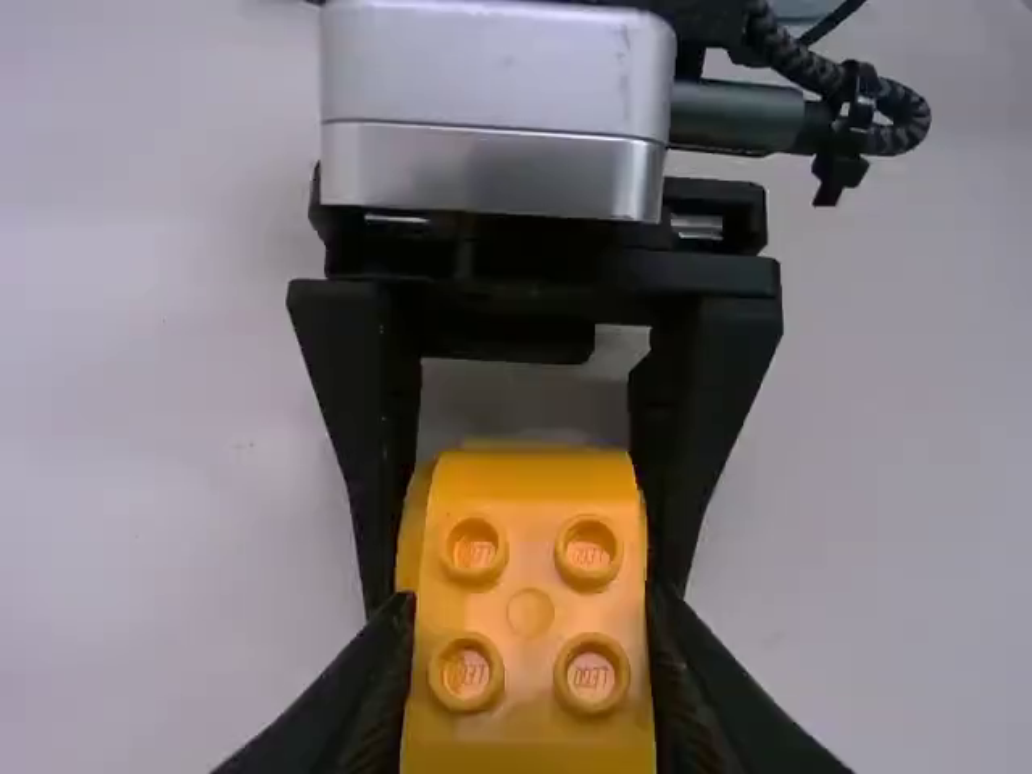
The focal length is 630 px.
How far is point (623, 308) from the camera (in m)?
0.146
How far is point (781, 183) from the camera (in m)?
0.271
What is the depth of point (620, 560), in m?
0.086
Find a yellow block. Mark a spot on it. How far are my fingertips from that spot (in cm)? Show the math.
Where the fingertips would meet: pixel (533, 621), depth ≈ 9.5 cm
Yellow block: pixel (524, 540), depth ≈ 9.0 cm
Forward = object depth - fingertip depth = 9.0 - 9.5 = -0.5 cm
Right of the fingertips ≈ -0.1 cm
Down from the fingertips ≈ -1.3 cm
Total distance = √(forward² + right² + down²) = √((-0.5)² + (-0.1)² + (-1.3)²) = 1.4 cm
